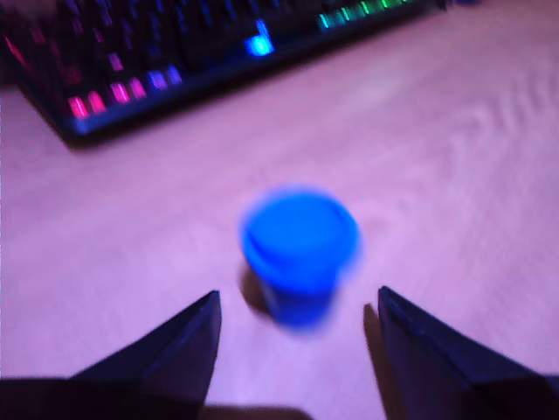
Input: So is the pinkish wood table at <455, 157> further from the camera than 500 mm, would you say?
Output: no
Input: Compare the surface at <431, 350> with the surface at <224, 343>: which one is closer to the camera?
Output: The surface at <431, 350> is the nearer one.
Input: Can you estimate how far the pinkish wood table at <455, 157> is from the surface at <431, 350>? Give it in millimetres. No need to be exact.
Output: approx 151 mm
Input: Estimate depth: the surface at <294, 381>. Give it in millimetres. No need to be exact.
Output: It's about 125 mm away.
